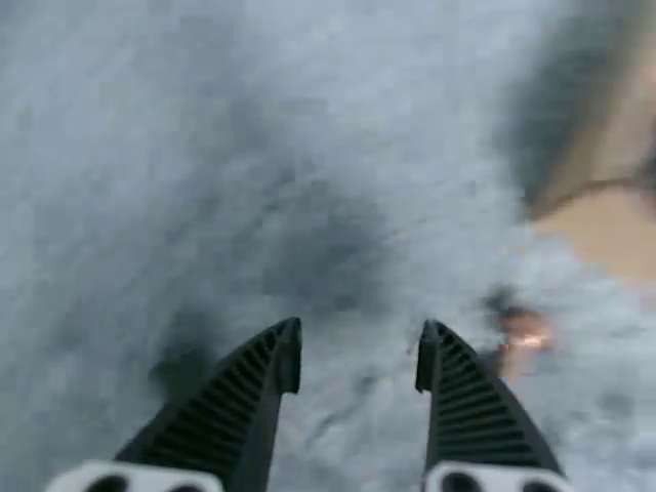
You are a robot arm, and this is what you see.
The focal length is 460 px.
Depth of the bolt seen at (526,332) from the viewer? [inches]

Somewhere near 7 inches.

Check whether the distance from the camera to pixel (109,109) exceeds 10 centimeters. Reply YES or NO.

YES

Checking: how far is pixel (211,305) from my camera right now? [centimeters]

Around 17 centimeters.

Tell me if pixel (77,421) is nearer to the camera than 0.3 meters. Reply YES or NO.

YES

